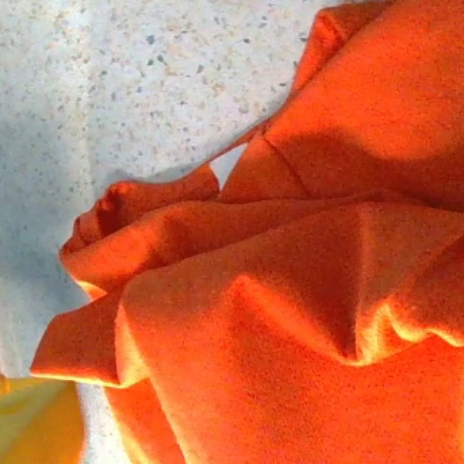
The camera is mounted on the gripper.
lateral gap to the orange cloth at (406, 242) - right 3.2 centimetres
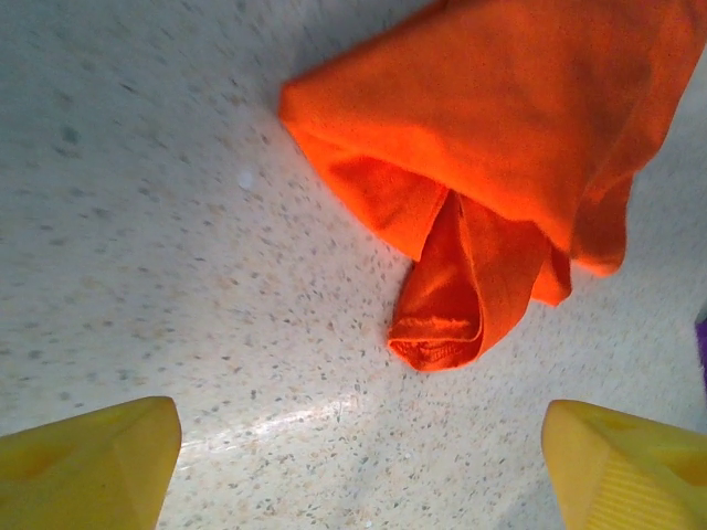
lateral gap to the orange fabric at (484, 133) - right 5.3 centimetres
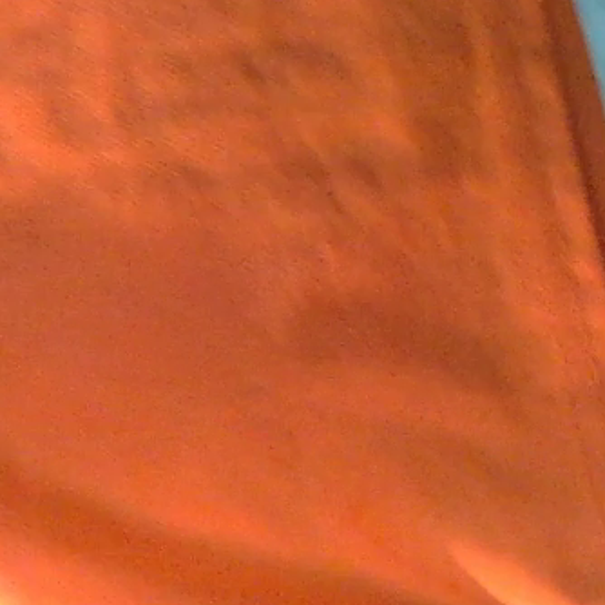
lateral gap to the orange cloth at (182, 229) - left 2.7 centimetres
